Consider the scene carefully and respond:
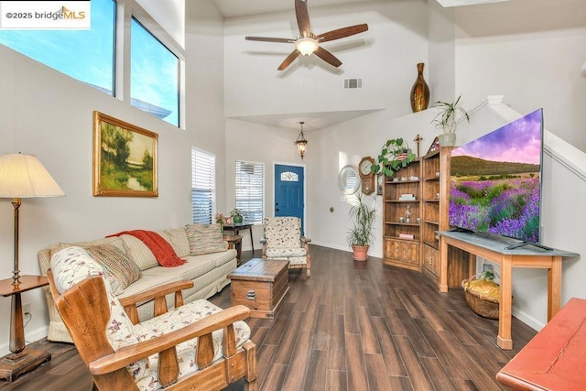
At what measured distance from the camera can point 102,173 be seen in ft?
9.73

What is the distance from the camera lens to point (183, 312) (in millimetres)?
1796

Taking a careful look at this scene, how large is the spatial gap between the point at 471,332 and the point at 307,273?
2.21 m

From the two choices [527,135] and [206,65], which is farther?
[206,65]

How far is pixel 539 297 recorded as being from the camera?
246cm

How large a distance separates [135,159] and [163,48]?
195 cm

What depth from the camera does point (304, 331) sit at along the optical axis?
2449mm

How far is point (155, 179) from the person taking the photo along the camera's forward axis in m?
3.82

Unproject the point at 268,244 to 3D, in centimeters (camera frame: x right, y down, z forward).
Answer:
(-40, 82, 452)

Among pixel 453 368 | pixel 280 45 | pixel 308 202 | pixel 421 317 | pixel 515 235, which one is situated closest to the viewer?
pixel 453 368

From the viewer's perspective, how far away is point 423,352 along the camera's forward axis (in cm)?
211

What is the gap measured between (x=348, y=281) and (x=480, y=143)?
7.83 feet

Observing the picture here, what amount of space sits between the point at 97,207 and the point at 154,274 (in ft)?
3.15

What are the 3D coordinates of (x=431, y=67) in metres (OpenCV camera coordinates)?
(2.60, -2.41, 5.13)

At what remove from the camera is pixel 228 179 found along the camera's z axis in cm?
609

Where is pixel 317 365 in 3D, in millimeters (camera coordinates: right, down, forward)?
(173, 1217, 1953)

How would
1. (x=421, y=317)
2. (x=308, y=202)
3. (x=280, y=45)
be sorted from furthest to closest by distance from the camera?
(x=308, y=202) → (x=280, y=45) → (x=421, y=317)

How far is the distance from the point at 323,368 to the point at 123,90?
3.65 meters

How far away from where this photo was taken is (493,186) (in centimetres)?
259

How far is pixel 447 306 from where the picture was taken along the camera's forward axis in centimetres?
301

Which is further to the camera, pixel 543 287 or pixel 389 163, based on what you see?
pixel 389 163

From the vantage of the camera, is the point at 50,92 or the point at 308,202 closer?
the point at 50,92

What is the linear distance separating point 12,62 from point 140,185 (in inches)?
66.8
